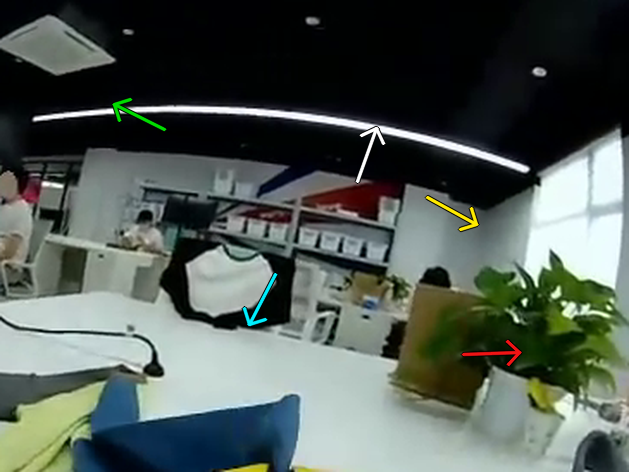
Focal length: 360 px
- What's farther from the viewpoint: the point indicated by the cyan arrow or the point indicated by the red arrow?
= point indicated by the cyan arrow
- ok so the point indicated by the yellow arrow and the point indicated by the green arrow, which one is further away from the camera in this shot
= point indicated by the yellow arrow
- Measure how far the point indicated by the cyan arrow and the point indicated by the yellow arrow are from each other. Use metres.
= 4.89
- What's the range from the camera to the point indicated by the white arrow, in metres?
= 3.79
